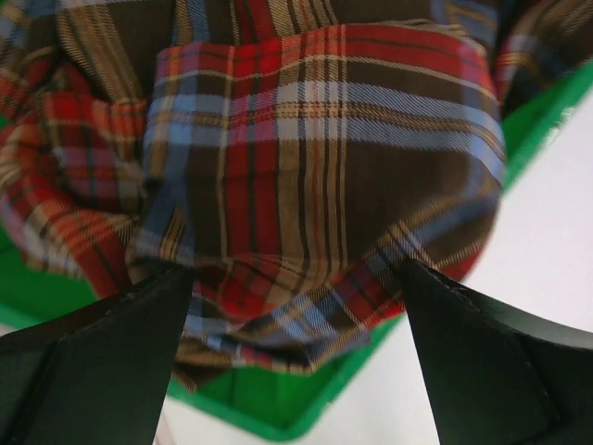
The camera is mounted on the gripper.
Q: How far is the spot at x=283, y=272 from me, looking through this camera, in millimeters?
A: About 143 millimeters
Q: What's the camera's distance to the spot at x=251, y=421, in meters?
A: About 0.209 meters
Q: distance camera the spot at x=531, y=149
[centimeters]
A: About 17.8 centimeters
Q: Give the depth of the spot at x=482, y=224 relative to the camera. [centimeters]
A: About 13.7 centimeters
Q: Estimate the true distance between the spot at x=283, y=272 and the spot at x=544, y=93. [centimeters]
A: About 16.3 centimeters
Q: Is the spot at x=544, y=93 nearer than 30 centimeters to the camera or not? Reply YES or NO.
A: YES
